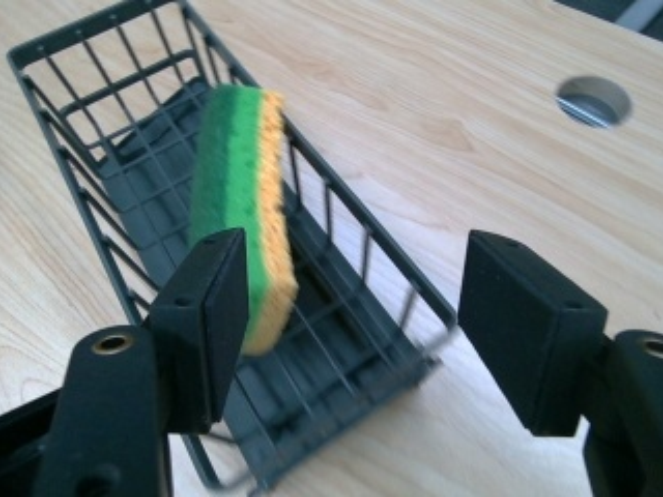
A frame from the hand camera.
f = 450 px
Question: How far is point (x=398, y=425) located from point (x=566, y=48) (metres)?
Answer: 0.305

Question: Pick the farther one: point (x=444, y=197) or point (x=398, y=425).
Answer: point (x=444, y=197)

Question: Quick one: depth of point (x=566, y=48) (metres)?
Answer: 0.345

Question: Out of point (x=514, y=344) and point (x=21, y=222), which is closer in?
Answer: point (x=514, y=344)

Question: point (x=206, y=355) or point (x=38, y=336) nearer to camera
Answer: point (x=206, y=355)

